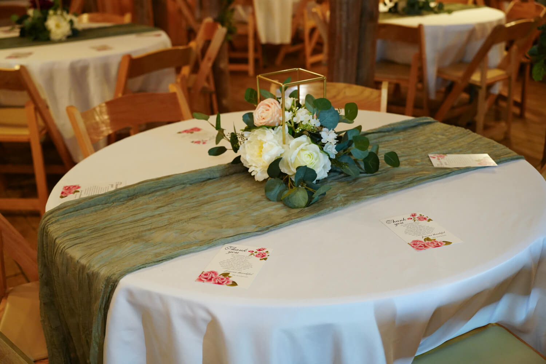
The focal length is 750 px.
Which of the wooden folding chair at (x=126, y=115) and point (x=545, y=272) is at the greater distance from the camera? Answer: The wooden folding chair at (x=126, y=115)
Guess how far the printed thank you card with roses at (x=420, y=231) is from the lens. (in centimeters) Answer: 194.1 centimeters
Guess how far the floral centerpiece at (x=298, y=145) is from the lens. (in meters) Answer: 2.015 meters
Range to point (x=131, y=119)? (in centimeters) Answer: 261.8 centimeters
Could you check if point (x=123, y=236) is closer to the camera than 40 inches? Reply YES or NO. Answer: NO
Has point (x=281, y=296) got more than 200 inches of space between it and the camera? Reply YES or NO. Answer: NO
